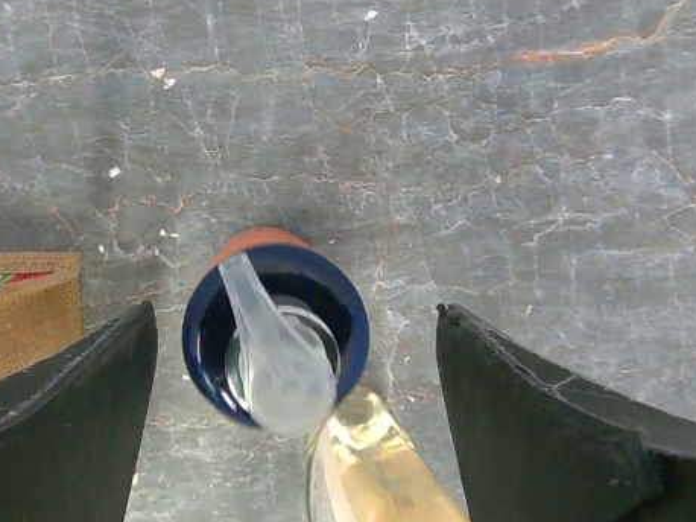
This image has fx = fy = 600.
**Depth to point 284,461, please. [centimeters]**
Approx. 31 cm.

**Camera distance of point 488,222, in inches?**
Approx. 13 in.

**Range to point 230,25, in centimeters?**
Approx. 29 cm.

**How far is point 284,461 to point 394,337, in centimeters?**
Approx. 9 cm.

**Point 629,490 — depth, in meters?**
Approx. 0.07 m.

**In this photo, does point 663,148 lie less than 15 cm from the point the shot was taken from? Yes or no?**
No.

